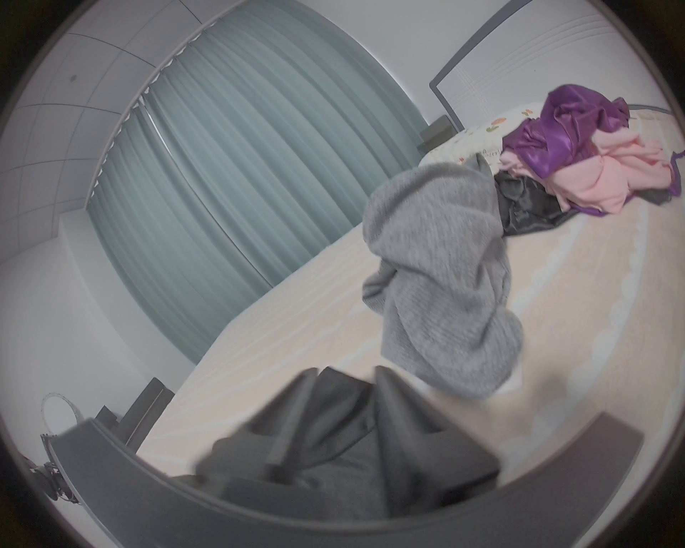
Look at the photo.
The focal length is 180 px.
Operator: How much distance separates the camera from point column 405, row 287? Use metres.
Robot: 0.124
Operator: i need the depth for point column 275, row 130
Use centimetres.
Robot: 103.7
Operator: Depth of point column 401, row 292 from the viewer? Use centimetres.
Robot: 12.5
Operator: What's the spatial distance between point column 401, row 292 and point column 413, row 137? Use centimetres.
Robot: 152.0
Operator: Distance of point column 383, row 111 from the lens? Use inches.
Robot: 40.9
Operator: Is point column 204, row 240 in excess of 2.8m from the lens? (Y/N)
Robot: N
